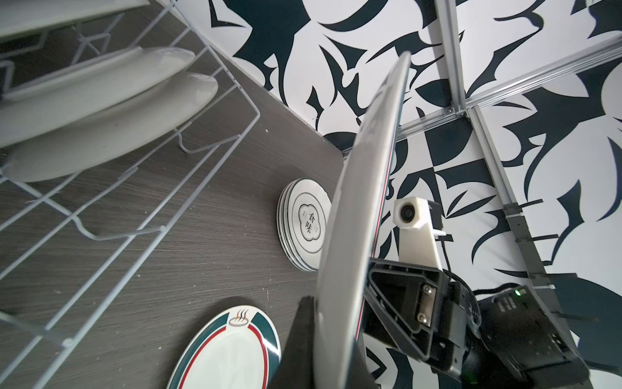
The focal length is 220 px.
Which object has the greater depth, the spot at pixel (564,142) or the spot at pixel (446,135)?
=> spot at pixel (446,135)
Which object has the greater depth, the spot at pixel (253,244) or the spot at pixel (408,281)?
=> spot at pixel (253,244)
Which object has the greater depth, the spot at pixel (261,145) or the spot at pixel (145,288)?
=> spot at pixel (261,145)
Estimate the camera's range to the spot at pixel (423,185). Answer in m. Number only.
=> 0.726
Say how far the spot at pixel (261,145) is from the spot at pixel (564,142). Answer in m. Number only.
=> 0.755
